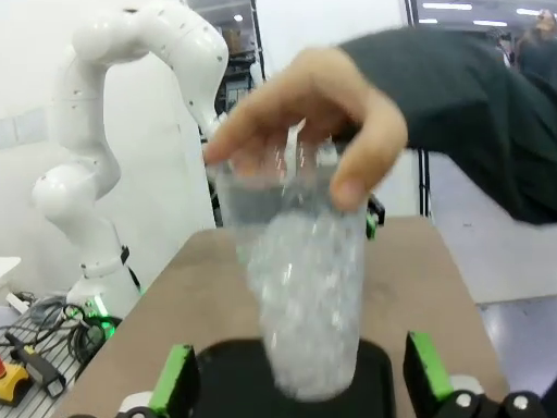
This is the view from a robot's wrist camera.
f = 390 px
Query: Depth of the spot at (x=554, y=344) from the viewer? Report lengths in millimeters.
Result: 1511mm
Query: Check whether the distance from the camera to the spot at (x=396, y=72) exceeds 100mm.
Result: Yep
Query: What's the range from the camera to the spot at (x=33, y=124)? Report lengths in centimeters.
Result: 188.0cm
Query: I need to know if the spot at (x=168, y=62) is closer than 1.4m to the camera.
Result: Yep
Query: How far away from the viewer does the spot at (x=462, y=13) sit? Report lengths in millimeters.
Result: 5485mm
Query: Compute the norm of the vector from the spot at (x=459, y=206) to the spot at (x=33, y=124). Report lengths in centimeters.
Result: 337.7cm
